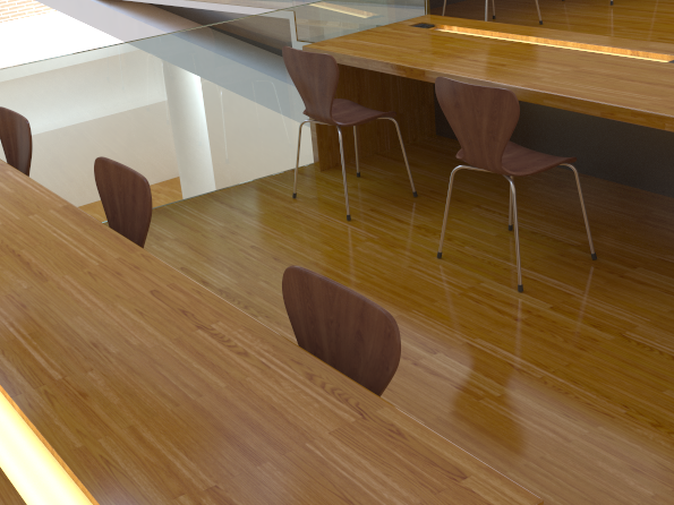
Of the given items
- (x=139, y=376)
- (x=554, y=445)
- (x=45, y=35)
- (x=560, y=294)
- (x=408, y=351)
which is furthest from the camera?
(x=45, y=35)

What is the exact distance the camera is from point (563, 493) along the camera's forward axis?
8.09 feet

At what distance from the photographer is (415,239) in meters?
3.97

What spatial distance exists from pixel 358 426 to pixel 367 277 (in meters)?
1.99

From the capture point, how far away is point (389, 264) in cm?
377

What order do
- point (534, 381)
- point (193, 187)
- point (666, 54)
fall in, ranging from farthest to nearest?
1. point (193, 187)
2. point (666, 54)
3. point (534, 381)

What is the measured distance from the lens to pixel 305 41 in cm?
471

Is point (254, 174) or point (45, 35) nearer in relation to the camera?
point (254, 174)

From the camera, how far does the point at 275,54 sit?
466 cm

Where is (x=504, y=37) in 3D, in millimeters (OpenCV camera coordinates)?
(725, -934, 4444)

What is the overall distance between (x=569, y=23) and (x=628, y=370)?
10.2ft

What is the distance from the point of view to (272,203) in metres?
4.49

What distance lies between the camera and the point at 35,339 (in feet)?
6.89

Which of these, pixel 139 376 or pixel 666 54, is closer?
pixel 139 376

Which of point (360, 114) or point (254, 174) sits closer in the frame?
point (360, 114)

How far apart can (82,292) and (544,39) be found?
8.63ft

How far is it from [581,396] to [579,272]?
0.82 m

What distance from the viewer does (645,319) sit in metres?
3.22

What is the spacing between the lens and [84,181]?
4338 mm

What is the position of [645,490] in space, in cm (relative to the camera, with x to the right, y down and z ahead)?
(72, 56, 246)

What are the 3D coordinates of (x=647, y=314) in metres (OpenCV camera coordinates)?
(0.97, 0.19, 3.26)

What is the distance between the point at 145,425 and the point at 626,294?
2.08 meters

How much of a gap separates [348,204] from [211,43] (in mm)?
994
